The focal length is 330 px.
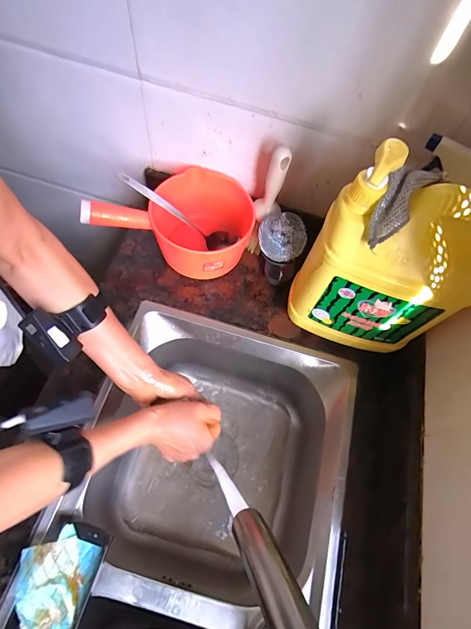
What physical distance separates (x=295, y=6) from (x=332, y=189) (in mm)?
299

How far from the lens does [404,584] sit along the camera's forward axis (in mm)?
401

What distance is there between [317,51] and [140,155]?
36.8 cm

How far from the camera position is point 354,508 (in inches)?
19.40

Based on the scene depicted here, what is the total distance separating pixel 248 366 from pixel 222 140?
16.69 inches

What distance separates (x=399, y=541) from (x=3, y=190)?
1.979ft

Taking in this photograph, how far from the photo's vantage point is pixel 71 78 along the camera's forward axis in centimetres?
53.5

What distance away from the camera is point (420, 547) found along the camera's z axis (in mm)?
419

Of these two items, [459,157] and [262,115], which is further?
[262,115]

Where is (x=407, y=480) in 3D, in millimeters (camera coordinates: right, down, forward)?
(236, 228, 458)

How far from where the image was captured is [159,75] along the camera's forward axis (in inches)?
19.04

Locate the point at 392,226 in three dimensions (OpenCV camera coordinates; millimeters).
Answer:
(164, -92, 348)

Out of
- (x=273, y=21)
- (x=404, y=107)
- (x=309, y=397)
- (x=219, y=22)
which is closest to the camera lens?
(x=273, y=21)

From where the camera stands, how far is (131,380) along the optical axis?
1.543 feet

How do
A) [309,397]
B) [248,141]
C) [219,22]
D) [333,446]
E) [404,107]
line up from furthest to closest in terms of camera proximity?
[309,397] > [333,446] > [248,141] > [404,107] > [219,22]

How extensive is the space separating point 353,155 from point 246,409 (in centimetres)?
51.2

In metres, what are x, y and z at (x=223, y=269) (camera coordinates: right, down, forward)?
(-0.021, -0.080, 0.590)

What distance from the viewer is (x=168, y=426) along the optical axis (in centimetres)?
46.1

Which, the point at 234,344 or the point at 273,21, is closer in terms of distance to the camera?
the point at 273,21

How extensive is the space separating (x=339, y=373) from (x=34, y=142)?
73.2cm

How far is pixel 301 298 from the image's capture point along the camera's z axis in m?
0.51

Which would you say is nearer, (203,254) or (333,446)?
(203,254)

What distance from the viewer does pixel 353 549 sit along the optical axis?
46.9cm
